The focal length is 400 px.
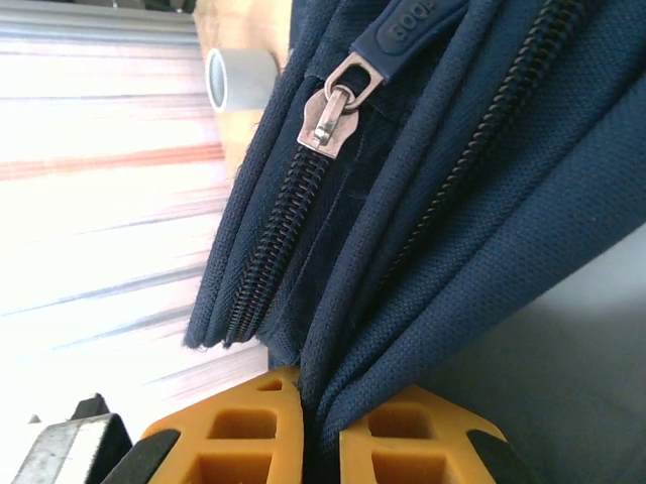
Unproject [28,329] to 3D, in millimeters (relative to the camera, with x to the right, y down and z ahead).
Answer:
(-472, 141, 622)

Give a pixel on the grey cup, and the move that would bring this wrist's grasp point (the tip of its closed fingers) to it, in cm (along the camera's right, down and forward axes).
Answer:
(237,79), offset (-10.3, -22.6, 36.8)

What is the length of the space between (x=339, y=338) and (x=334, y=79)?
4.8 cm

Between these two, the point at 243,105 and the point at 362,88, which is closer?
the point at 362,88

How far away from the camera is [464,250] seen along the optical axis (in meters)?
0.066

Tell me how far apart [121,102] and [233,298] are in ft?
2.452

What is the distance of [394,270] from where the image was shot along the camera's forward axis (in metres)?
0.072

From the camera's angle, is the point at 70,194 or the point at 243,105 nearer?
the point at 243,105

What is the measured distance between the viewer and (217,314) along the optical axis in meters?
0.085

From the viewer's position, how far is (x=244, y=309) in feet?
0.278

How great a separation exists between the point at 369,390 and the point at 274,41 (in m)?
0.497

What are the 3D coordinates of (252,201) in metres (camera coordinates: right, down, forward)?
(-0.015, -0.008, 0.081)

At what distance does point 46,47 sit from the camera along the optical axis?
63.5 centimetres

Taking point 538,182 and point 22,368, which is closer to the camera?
point 538,182

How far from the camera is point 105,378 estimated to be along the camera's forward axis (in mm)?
666

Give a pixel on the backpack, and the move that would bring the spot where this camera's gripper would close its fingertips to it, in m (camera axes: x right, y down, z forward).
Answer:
(474, 202), offset (0.024, -0.042, -0.027)

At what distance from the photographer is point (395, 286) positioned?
0.233 ft

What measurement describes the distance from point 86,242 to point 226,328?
2.284ft

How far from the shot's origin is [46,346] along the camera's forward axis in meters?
0.632
